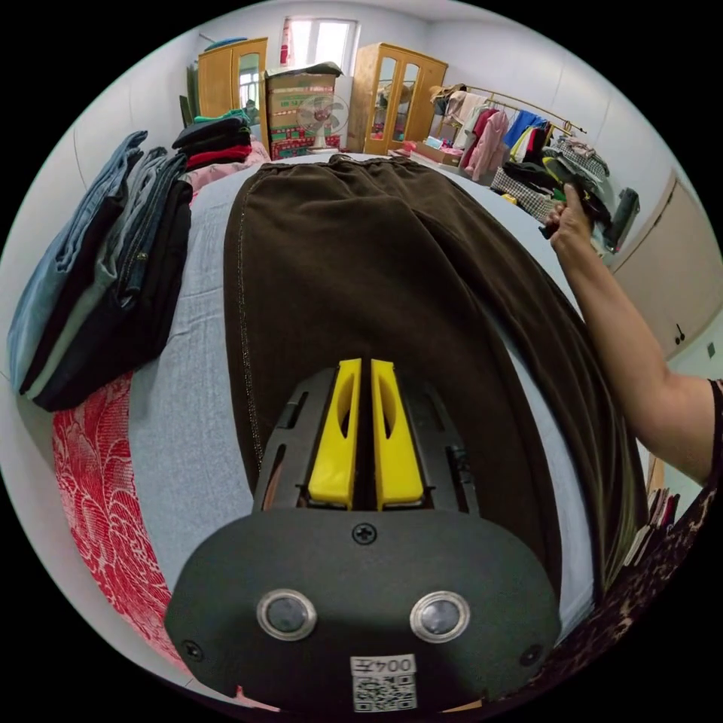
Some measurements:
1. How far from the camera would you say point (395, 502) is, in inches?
2.4 in from the camera.
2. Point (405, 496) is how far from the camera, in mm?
Close to 62 mm.
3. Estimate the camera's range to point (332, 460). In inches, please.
2.8 in or so.
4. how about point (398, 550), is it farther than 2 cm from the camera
Yes
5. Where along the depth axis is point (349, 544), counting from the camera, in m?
About 0.044 m.
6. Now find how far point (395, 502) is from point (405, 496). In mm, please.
My estimate is 4 mm.
